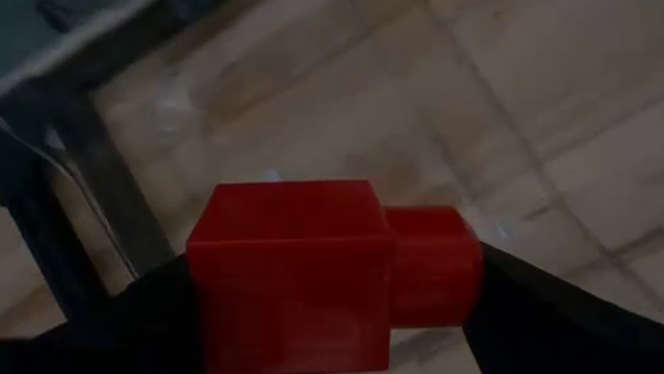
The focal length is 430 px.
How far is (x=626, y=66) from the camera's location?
0.777ft

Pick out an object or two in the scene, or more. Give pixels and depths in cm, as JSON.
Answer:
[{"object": "short red block", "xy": [324, 277], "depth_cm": 8.0}]

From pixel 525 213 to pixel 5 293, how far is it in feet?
1.11

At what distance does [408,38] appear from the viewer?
9.76 inches

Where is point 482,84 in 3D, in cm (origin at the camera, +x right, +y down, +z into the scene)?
(8.5, -5.8, 24.5)

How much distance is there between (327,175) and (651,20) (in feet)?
0.63

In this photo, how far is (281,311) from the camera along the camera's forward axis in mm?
81

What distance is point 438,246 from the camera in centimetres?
8.8

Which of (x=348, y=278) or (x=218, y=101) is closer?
(x=348, y=278)

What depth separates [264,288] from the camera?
0.261 ft

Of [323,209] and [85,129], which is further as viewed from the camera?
[85,129]

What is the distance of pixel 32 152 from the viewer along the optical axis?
10.21 inches

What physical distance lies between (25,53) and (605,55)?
34.7 centimetres

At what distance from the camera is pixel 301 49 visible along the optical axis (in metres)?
0.26

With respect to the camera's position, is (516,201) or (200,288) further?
(516,201)

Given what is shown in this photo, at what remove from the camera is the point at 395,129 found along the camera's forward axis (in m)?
0.25

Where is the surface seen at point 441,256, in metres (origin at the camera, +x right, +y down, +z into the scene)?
(0.022, 0.014, 0.087)

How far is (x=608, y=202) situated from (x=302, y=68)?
0.616 feet
